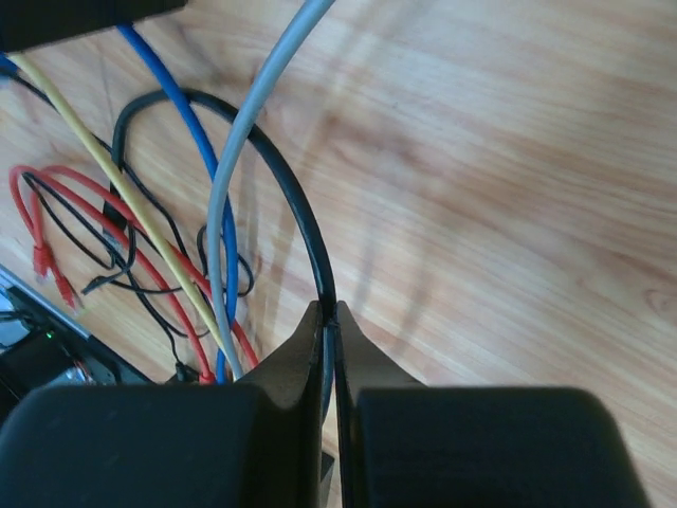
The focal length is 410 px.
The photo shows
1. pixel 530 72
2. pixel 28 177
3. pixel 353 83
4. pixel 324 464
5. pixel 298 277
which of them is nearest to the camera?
pixel 324 464

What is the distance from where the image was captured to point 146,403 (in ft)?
0.110

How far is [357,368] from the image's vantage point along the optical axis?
0.278 feet

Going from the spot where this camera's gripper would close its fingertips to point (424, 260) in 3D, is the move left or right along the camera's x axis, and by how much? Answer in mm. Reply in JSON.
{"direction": "right", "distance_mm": 40}

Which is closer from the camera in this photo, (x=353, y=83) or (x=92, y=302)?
(x=353, y=83)

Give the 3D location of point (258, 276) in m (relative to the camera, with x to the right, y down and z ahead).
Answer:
(-0.044, 0.014, 0.241)

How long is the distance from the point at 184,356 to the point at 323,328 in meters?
0.282

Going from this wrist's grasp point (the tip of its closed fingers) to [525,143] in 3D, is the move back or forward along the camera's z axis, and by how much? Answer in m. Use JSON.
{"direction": "back", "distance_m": 0.019}

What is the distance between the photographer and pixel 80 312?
0.451 m

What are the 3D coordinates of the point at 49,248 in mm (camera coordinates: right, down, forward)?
(-276, -4, 393)

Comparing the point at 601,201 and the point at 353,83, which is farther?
the point at 353,83

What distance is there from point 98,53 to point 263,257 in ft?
0.449

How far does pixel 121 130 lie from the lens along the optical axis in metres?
0.231

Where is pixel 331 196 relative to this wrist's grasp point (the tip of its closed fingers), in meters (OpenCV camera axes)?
(0.000, -0.045, 0.033)

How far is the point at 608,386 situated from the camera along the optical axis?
16.0 cm

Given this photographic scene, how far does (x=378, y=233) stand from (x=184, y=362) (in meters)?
0.263

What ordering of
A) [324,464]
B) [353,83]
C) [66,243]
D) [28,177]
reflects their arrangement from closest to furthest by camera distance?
[324,464] < [353,83] < [28,177] < [66,243]

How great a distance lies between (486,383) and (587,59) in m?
0.142

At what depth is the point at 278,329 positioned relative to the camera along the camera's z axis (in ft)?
0.856

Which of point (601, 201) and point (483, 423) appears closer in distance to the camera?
point (483, 423)

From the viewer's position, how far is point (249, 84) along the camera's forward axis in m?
0.173

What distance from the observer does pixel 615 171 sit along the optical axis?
0.121 m

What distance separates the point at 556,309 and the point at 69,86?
0.930 ft

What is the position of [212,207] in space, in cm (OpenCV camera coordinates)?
(-5.7, -2.1, 19.3)

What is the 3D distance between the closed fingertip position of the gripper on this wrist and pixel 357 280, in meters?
0.055

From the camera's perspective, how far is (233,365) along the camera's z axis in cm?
26.6

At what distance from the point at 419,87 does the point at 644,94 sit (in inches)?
2.49
